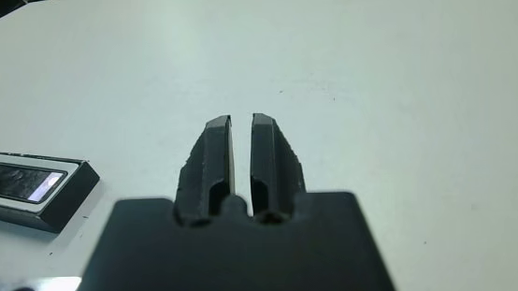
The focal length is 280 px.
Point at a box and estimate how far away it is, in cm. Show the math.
Location: (75, 179)
Endpoints: (15, 223), (31, 156)
Span in pixels = √((31 - 15)² + (223 - 156)²) = 69 px
True span ≈ 5.3 cm
Distance = focal length × true span / span in pixels = 280 × 5.3 / 69 = 21.5 cm
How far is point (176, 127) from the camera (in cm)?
25.2
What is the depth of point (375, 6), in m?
0.35
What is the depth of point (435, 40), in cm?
27.1
